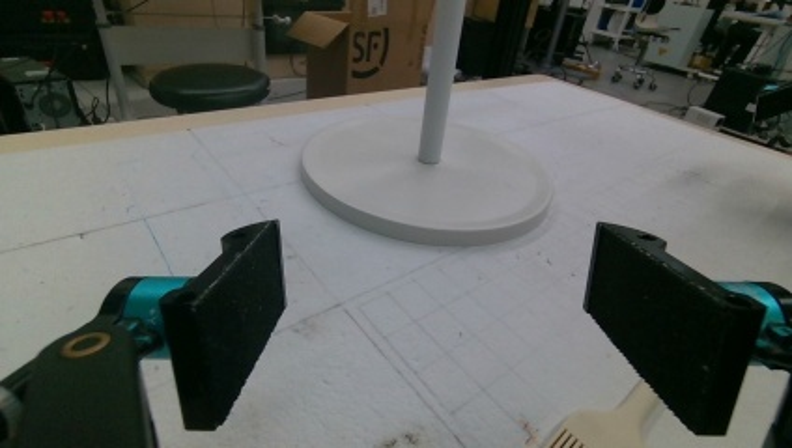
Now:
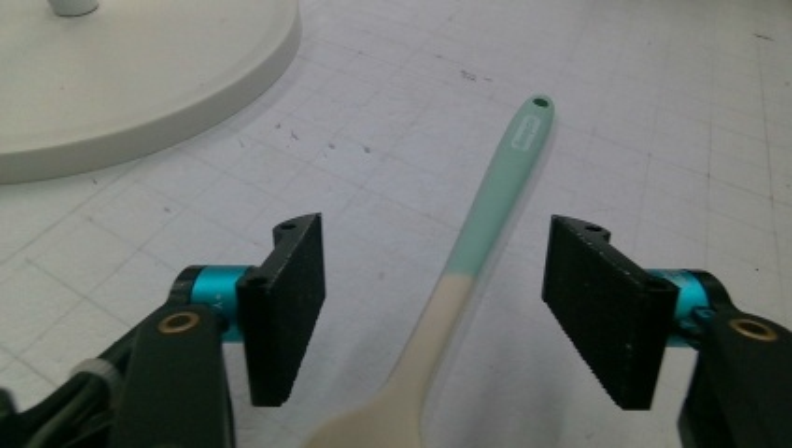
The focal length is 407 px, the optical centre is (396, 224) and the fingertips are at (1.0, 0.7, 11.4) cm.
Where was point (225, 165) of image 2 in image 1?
[509, 265]
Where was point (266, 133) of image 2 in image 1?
[532, 255]
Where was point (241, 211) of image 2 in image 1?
[521, 294]
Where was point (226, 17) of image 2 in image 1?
[509, 184]
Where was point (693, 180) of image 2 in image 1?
out of view
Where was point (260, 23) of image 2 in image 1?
[530, 193]
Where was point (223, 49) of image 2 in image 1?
[509, 202]
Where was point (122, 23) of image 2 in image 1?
[452, 173]
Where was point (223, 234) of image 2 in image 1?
[511, 302]
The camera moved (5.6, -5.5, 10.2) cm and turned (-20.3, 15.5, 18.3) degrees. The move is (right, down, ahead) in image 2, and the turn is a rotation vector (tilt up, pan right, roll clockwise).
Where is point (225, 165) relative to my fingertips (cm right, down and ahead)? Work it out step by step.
In image 1: (509, 265)
Lens distortion: small
Without the rotation = (509, 265) rotated by (20.3, -15.5, -18.3) degrees = (383, 101)
Disparity in x = 383 - 225 = 158 px
Pixels from centre = 383 - 396 = -13 px
Depth = (focal length * move right - pixels from centre * move ahead) / disparity = (407 * 5.6 - (-13) * 10.2) / 158 = (2279.2 - (-132.6)) / 158 = 2411.8 / 158 = 15.3 cm
Right of the camera = (x - centre x) * depth / focal length = (225 - 396) * 15.3 / 407 = -6.4 cm
Down from the camera = (y - centre y) * depth / focal length = (165 - 224) * 15.3 / 407 = -2.2 cm
From the fingertips = (right, down, depth) - fingertips = (-6.4, -2.2, 15.3) - (1.0, 0.7, 11.4) = (-7.4, -2.9, 3.9) cm
Would closing now pinch that exact spot? no
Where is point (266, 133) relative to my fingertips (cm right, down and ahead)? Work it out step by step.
In image 1: (532, 255)
Lens distortion: small
Without the rotation = (532, 255) rotated by (20.3, -15.5, -18.3) degrees = (401, 84)
Disparity in x = 401 - 266 = 135 px
Pixels from centre = 401 - 396 = 5 px
Depth = (focal length * move right - pixels from centre * move ahead) / disparity = (407 * 5.6 - 5 * 10.2) / 135 = (2279.2 - 51) / 135 = 2228.2 / 135 = 16.5 cm
Right of the camera = (x - centre x) * depth / focal length = (266 - 396) * 16.5 / 407 = -5.3 cm
Down from the camera = (y - centre y) * depth / focal length = (133 - 224) * 16.5 / 407 = -3.7 cm
From the fingertips = (right, down, depth) - fingertips = (-5.3, -3.7, 16.5) - (1.0, 0.7, 11.4) = (-6.3, -4.4, 5.1) cm
Would closing now pinch that exact spot? no
